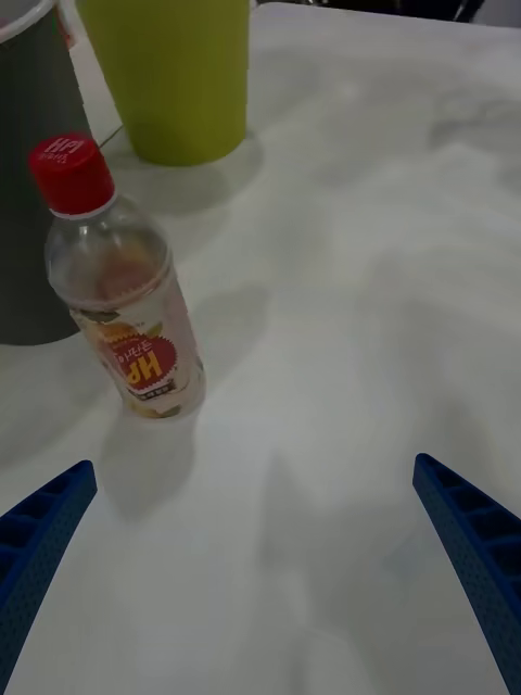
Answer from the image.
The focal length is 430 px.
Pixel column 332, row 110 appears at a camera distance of 593 mm.
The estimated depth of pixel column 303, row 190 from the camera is 494 mm.
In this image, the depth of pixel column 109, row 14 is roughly 400 mm.
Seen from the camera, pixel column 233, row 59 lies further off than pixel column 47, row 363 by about 86 mm.
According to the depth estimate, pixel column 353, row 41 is 715 mm from the camera.
